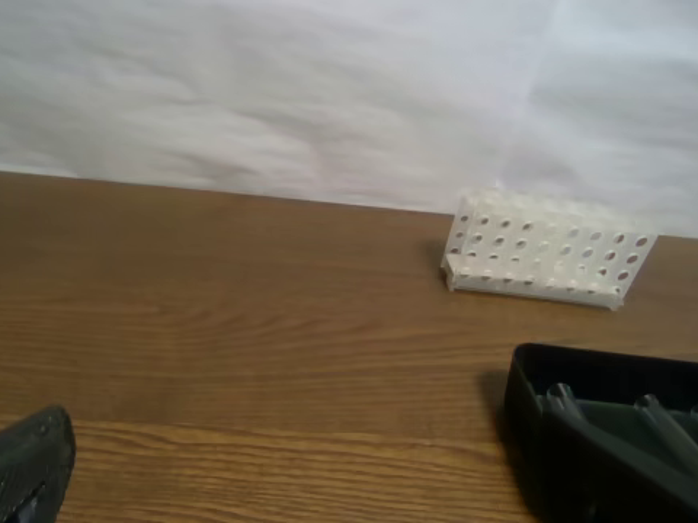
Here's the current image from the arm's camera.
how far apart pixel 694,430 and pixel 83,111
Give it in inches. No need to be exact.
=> 27in
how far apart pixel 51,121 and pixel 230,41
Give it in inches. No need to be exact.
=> 10in
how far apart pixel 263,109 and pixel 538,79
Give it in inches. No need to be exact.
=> 13in
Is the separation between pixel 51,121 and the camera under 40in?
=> yes
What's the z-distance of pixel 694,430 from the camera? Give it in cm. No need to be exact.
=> 37cm
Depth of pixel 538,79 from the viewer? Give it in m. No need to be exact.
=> 0.59m
